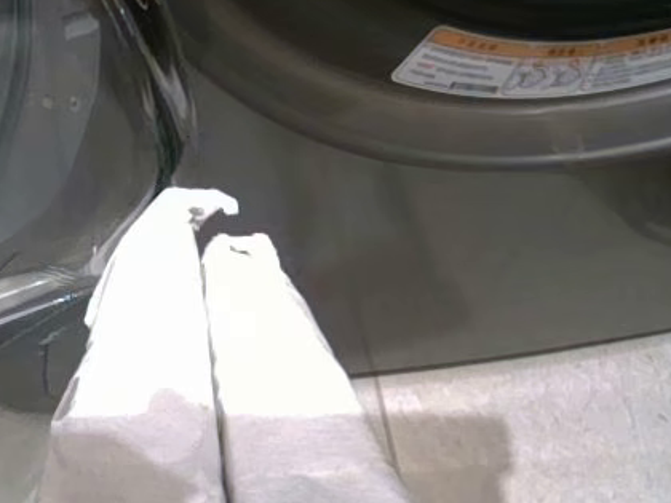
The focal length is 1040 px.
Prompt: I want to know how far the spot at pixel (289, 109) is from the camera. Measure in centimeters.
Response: 49.5

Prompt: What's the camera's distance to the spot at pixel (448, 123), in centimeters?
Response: 55.7

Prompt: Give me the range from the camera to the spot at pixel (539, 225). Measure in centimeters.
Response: 64.9

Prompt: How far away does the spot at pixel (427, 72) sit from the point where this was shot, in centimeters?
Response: 54.1

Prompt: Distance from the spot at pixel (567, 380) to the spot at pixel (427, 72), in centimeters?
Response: 38.2

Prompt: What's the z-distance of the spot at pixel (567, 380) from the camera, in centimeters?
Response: 84.5

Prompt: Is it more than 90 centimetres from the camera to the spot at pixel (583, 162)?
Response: No

